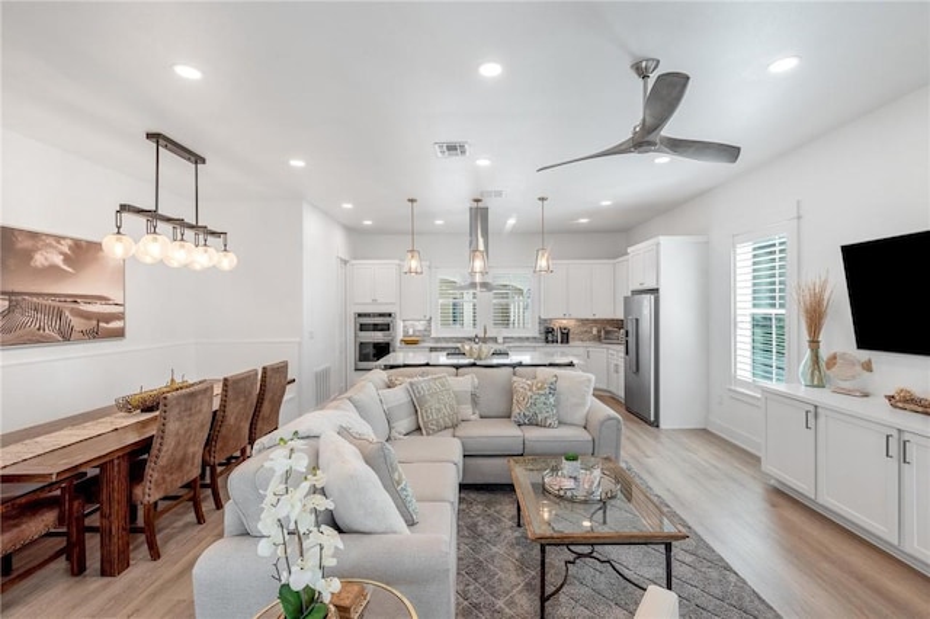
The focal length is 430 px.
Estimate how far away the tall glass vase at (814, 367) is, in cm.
354.1
